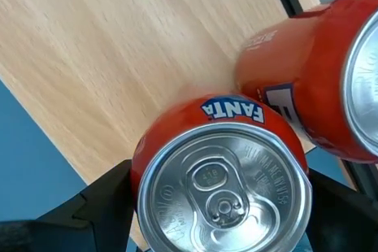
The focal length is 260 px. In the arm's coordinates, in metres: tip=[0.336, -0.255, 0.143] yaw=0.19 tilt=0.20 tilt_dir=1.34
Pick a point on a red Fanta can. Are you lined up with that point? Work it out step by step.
Red Fanta can: at (223, 201)
Going straight down, the gripper lands at: (220, 178)
Error right in the picture ≈ -0.005 m
Error up in the picture ≈ 0.002 m
Picture right, in the arm's axes = (cos(yaw), sin(yaw)) = (cos(0.19), sin(0.19)) = (0.982, 0.189)
Picture up, in the arm's axes = (-sin(yaw), cos(yaw)) = (-0.189, 0.982)
Move = error right · picture right + error up · picture up = -0.005 · (0.982, 0.189) + 0.002 · (-0.189, 0.982) = (-0.005, 0.001) m
New position = tip + move = (0.336, -0.255) + (-0.005, 0.001) = (0.331, -0.254) m
Distance to move = √((-0.005)² + 0.001²) = 0.005 m
Lined up (within 0.02 m)? 0.005 < 0.02, so yes
